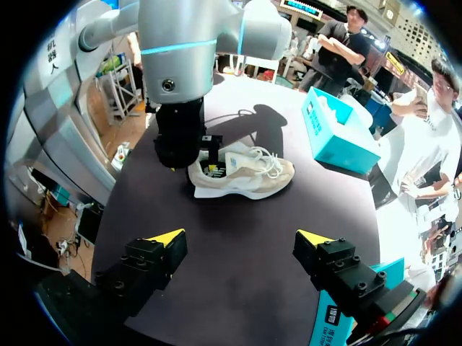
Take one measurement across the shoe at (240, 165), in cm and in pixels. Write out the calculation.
Real size ≈ 12.3 cm
Edge pixels: (240, 193), (241, 143)
Size in pixels = √((241 - 240)² + (193 - 143)²) = 50 px
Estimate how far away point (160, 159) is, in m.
0.20
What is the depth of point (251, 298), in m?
0.27
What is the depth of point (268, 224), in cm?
37.5
